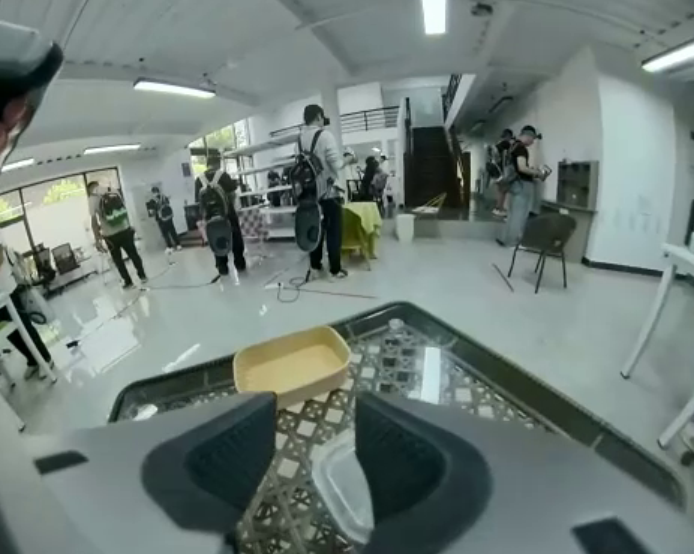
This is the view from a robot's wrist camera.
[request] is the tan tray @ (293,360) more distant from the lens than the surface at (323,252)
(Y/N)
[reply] N
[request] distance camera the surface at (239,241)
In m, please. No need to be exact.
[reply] The z-distance from the camera to the surface at (239,241) is 2.65 m.
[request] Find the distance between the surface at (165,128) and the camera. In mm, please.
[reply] In camera coordinates, the surface at (165,128) has a depth of 3294 mm.
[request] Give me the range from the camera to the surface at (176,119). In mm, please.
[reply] Measured from the camera, the surface at (176,119) is 3181 mm away.
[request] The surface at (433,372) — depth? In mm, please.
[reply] The surface at (433,372) sits 344 mm from the camera.
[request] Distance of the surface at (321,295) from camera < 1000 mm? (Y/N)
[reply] N
